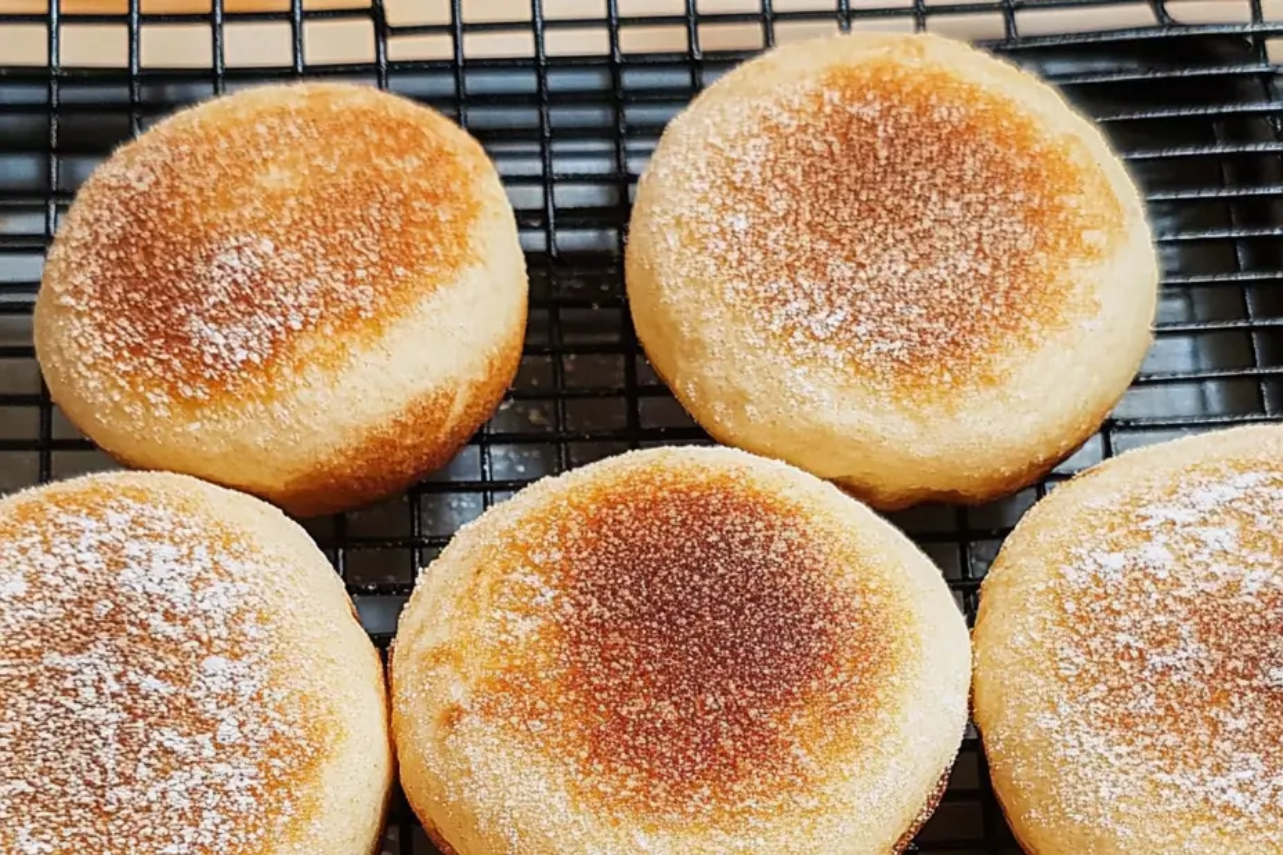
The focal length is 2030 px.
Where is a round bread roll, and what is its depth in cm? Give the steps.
Position in the image: (892, 267)
Edge pixels: (639, 200), (1149, 337)
Size in pixels = sqrt((1149 - 639)**2 + (337 - 200)**2) = 528 px
Physical size ~ 9.3 cm
Depth = focal length * physical size / size in pixels = 2030 * 9.3 / 528 = 35.8 cm
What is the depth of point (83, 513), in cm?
34.2
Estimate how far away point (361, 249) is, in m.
0.354
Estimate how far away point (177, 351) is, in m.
0.349
